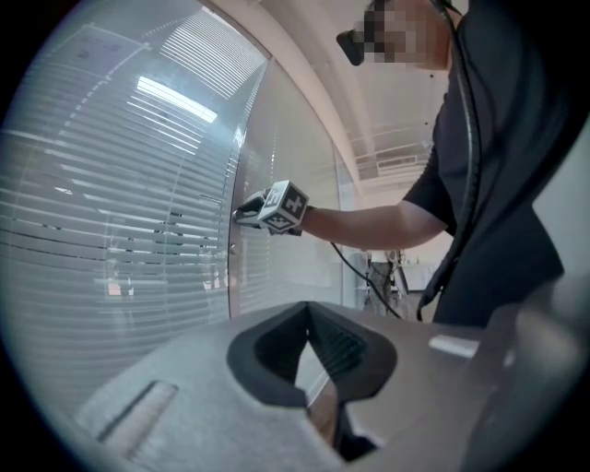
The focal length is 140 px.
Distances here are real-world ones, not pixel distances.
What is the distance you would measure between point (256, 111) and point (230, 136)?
231 millimetres

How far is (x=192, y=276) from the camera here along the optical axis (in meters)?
0.263

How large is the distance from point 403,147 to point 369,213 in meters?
3.506

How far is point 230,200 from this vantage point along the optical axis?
0.360 metres

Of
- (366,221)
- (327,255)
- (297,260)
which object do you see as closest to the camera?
(366,221)

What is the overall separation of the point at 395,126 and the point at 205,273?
345.1 cm

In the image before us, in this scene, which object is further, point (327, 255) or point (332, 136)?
point (332, 136)

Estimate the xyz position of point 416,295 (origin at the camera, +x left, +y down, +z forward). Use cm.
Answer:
(-237.0, 120.0, 213.5)

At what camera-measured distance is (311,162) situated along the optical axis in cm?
83.3

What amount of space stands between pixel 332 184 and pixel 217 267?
43.32 inches

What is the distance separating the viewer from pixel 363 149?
8.610ft

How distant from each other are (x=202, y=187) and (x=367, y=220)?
388mm

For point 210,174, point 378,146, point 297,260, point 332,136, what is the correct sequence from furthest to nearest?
1. point 378,146
2. point 332,136
3. point 297,260
4. point 210,174

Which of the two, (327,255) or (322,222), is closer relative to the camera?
(322,222)

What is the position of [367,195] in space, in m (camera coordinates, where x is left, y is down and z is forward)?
(-1.758, -0.986, 3.192)

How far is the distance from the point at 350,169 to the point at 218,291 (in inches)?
95.89

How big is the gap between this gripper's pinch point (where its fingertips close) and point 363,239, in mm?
215

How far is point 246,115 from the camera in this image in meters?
0.411

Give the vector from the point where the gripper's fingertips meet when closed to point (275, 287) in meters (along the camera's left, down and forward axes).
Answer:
(0.085, 0.131, 0.362)

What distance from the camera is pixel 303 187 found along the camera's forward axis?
71.6 centimetres

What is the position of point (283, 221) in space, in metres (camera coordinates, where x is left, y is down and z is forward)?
(0.026, -0.026, 0.267)

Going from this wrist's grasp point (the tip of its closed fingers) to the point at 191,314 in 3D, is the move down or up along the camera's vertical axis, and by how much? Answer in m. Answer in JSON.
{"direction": "down", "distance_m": 0.127}

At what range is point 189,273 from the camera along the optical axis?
259mm

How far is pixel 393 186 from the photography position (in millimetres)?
2843

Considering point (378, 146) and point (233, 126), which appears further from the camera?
point (378, 146)

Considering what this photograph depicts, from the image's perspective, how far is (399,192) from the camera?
283.2cm

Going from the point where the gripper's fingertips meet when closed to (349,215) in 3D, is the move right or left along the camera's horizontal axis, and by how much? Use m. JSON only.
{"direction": "right", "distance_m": 0.103}
